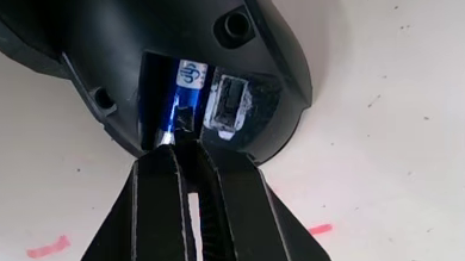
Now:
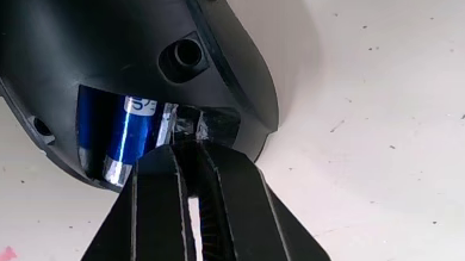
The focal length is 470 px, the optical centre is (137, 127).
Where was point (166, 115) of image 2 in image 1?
[214, 86]
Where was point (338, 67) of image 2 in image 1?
[370, 45]
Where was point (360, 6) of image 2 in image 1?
out of view
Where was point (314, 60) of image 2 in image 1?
[348, 40]
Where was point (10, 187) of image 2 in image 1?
[65, 176]
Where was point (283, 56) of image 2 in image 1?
[320, 38]
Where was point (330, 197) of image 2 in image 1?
[369, 169]
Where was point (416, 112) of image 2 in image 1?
[445, 84]
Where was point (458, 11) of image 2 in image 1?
out of view
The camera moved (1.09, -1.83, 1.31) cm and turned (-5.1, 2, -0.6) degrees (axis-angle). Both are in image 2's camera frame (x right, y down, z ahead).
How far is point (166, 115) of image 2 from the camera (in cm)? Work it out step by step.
Same point in image 1: (214, 86)
Lens distortion: small
Corrected for the turn = (214, 86) rotated by (5.1, -2, 0.6) degrees = (199, 44)
Shift in y = 44 − 115 = -71 px
Pixels from centre = 44 − 127 = -83 px
Depth = (focal length × move down − pixels from centre × move ahead) ÷ shift = (470 × (-1.83) − (-83) × 1.31) ÷ (-71) = (-860.1 − (-108.73)) ÷ (-71) = -751.37 ÷ (-71) = 10.6 cm
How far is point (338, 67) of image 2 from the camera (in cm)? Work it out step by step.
Same point in image 1: (370, 45)
Lens distortion: small
Corrected for the turn = (370, 45) rotated by (5.1, -2, 0.6) degrees = (355, 5)
Shift in y = 5 − 67 = -62 px
Pixels from centre = 5 − 127 = -122 px
Depth = (focal length × move down − pixels from centre × move ahead) ÷ shift = (470 × (-1.83) − (-122) × 1.31) ÷ (-62) = (-860.1 − (-159.82)) ÷ (-62) = -700.28 ÷ (-62) = 11.3 cm
